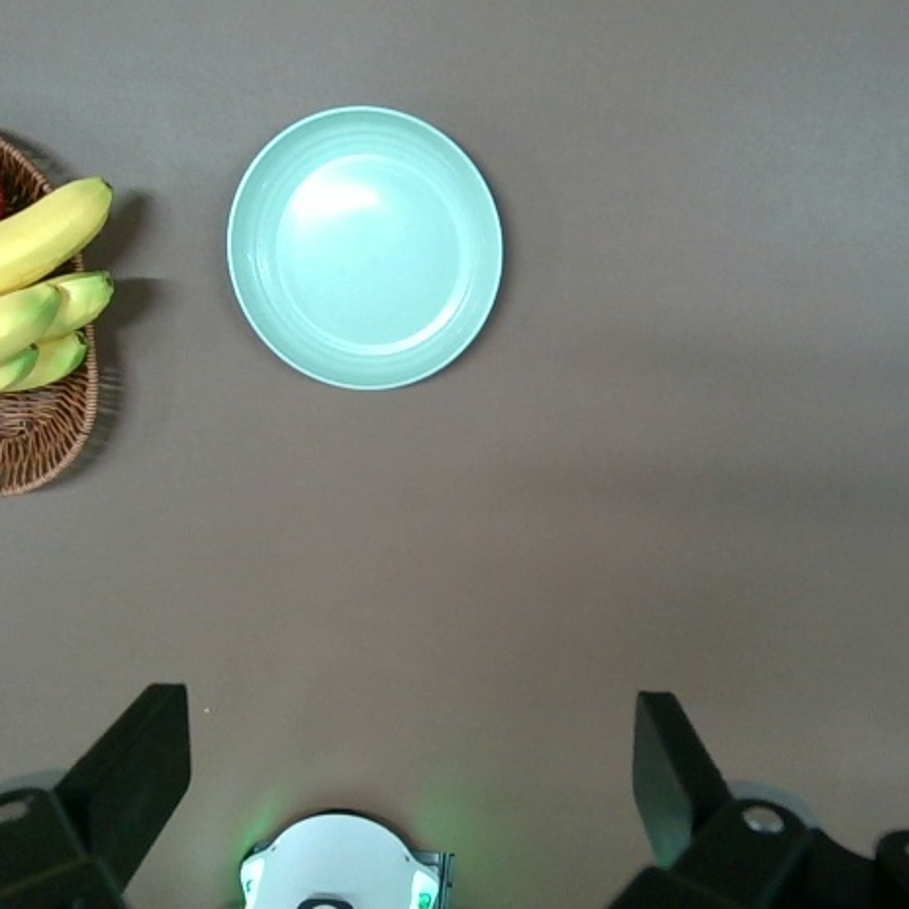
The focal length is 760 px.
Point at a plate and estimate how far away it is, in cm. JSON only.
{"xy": [365, 232], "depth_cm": 55.9}
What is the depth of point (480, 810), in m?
0.707
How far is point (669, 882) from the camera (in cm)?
8.5
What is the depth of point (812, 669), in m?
0.659
